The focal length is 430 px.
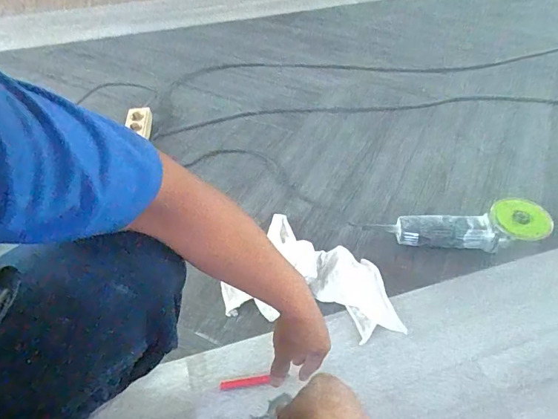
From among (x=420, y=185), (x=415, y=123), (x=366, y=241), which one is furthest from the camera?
(x=415, y=123)

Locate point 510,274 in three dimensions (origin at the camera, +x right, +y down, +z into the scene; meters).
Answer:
(0.444, 0.125, 0.829)

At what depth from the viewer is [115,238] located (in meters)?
0.39

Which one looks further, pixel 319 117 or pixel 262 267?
pixel 319 117

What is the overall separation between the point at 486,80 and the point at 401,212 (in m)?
0.72

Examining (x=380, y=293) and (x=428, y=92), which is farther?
(x=428, y=92)

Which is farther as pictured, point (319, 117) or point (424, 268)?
point (319, 117)

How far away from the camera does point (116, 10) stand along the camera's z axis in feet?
5.33

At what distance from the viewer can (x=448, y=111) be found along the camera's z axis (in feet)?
4.01

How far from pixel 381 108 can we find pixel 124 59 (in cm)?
81.5

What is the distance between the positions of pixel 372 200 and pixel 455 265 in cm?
22.5

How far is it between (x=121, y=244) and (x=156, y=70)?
3.614ft

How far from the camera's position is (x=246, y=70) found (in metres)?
1.40

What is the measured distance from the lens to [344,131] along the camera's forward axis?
1.20 metres

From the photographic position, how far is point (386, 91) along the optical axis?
4.358 ft

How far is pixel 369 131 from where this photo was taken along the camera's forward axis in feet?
3.87

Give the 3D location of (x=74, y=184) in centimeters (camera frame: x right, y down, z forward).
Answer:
(-14.9, -1.8, 31.3)

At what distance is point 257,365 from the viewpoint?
2.331ft

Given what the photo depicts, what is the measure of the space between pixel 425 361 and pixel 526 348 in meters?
0.17

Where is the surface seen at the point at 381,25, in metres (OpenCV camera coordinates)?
(0.374, -0.669, 1.570)

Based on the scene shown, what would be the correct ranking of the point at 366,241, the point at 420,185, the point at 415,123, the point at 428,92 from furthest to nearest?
the point at 428,92 → the point at 415,123 → the point at 420,185 → the point at 366,241

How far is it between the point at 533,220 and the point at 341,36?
978 mm

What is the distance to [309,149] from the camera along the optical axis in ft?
3.64
